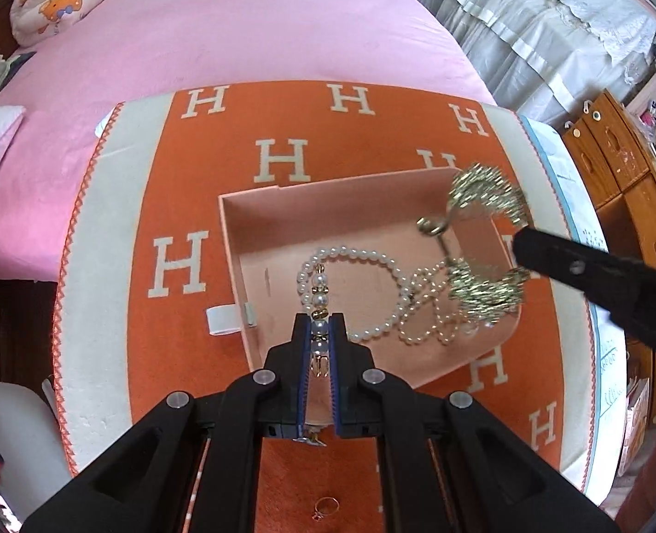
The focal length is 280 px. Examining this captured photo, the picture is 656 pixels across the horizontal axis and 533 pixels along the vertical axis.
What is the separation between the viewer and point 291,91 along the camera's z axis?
0.820 feet

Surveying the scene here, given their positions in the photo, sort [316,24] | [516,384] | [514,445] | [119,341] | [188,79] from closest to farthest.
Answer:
1. [514,445]
2. [119,341]
3. [516,384]
4. [188,79]
5. [316,24]

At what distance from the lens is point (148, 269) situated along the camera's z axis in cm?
17.7

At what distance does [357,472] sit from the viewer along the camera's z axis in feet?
0.514

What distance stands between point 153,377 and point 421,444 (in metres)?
0.176

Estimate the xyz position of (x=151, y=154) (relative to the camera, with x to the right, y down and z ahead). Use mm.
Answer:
(-159, -98, 205)

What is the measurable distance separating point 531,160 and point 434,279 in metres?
0.244

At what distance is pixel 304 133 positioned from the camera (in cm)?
23.3

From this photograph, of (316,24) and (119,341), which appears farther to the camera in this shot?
(316,24)

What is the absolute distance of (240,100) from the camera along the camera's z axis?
0.780ft

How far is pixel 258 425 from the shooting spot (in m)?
0.066

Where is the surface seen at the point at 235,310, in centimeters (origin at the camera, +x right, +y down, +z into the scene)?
(-5.1, 2.5, 15.1)

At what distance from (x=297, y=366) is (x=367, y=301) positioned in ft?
0.360

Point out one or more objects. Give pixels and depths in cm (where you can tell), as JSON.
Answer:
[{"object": "thin pearl strand", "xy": [425, 319]}, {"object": "pink open box", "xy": [246, 213], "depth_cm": 16.6}, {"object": "orange blanket", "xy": [181, 167], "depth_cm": 20.6}, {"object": "gold ring", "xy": [326, 505]}, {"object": "pink bed", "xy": [236, 24], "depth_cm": 49.0}, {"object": "pearl bracelet", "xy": [351, 254]}]

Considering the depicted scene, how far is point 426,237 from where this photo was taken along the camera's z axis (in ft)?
0.707

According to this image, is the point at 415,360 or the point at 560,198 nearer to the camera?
the point at 415,360

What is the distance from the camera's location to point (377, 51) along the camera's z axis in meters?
0.507

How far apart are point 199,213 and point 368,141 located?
16.1 cm
